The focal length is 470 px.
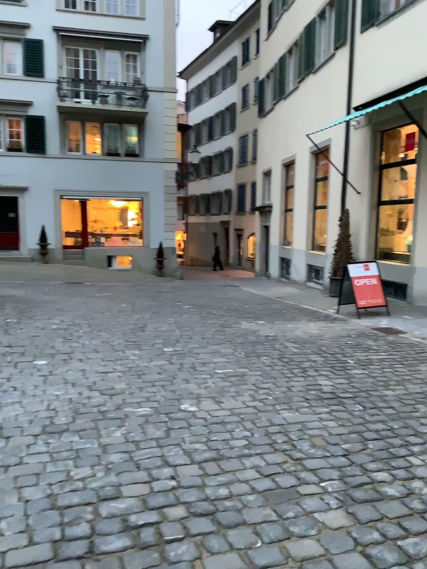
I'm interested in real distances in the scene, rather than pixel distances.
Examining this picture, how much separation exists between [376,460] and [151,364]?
2388 millimetres

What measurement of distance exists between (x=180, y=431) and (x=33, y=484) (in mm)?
998

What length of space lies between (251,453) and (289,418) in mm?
662

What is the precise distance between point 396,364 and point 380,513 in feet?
9.35

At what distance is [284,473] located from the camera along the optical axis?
101 inches

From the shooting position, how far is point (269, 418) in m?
3.37

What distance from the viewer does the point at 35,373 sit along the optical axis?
4090 millimetres

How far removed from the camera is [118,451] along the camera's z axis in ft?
8.98

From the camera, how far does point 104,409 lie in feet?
11.1

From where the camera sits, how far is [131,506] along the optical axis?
7.16 feet

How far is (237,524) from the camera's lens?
2098mm

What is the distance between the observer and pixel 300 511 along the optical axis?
2.22 meters

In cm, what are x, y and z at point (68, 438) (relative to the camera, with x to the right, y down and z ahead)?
(-88, 97, 288)

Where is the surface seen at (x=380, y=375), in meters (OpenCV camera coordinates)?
(1.59, 0.92, 4.48)

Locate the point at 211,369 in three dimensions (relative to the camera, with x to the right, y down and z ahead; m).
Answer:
(-0.01, 0.87, 4.53)

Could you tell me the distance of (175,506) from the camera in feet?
7.21
